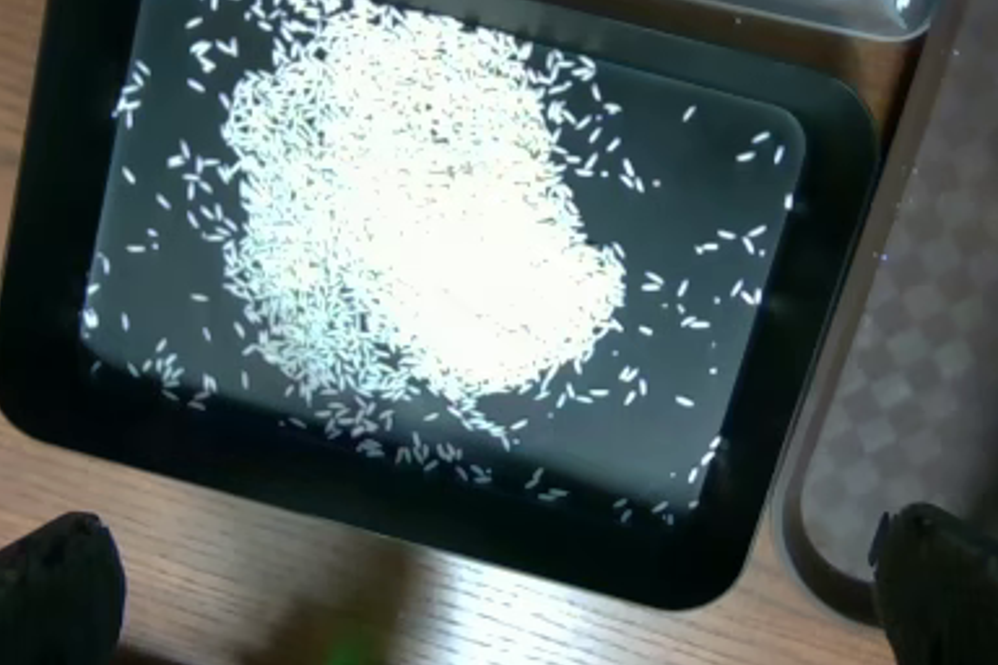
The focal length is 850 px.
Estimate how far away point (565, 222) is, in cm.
30.8
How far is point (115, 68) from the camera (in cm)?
30.6
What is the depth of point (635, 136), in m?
0.303
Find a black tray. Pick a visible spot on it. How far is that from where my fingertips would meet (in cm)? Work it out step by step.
Where the fingertips would meet: at (480, 553), depth ≈ 9.5 cm
Black tray: at (658, 562), depth ≈ 31.2 cm
Ahead = object depth − fingertip depth = 31.2 − 9.5 = 21.7 cm
Right of the fingertips ≈ 6.4 cm
Down from the fingertips ≈ 8.0 cm
Total distance = √(ahead² + right² + down²) = √(21.7² + 6.4² + 8.0²) = 24.0 cm
